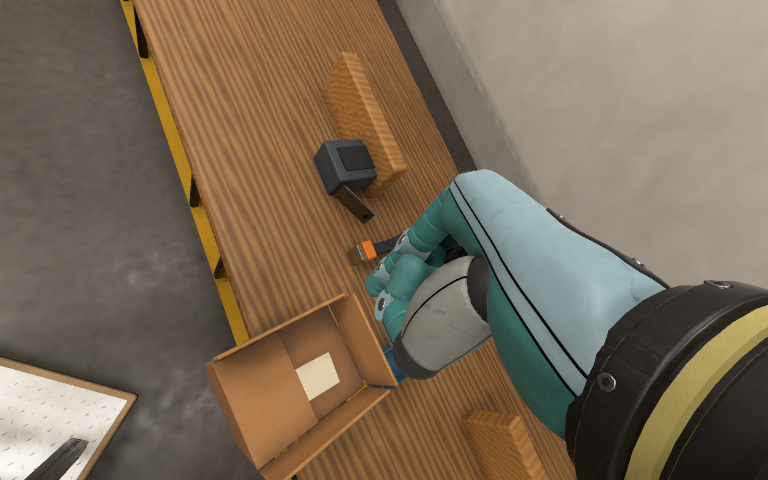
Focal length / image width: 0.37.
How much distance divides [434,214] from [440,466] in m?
0.96

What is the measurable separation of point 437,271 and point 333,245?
31.83 inches

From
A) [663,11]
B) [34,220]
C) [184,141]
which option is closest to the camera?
[184,141]

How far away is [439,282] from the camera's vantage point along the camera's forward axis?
0.336ft

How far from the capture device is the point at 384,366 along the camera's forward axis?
0.53 metres

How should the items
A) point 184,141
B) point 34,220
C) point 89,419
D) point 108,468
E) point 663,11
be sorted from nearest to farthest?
point 184,141 < point 89,419 < point 108,468 < point 34,220 < point 663,11

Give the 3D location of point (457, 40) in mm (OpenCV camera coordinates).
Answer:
(684, -1857, 2799)

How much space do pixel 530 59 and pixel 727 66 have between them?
1133 millimetres

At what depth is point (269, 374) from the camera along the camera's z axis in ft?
1.67

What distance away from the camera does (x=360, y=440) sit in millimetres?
750

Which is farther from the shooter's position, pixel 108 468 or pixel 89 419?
pixel 108 468

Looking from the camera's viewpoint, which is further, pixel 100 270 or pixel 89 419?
pixel 100 270

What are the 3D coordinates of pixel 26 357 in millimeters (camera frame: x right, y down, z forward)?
(-1173, 386, 987)

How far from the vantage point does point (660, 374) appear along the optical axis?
51mm

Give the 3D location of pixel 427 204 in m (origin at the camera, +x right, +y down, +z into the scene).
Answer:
(0.172, -0.141, 1.190)

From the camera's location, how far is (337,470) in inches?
27.55

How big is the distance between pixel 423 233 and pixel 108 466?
1.47m

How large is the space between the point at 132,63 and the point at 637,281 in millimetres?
2121

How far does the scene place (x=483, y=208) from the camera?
0.11m

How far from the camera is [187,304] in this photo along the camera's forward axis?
127.2 centimetres

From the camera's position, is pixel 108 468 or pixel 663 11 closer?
pixel 108 468

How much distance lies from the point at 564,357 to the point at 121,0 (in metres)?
2.41

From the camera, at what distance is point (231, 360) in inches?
19.19
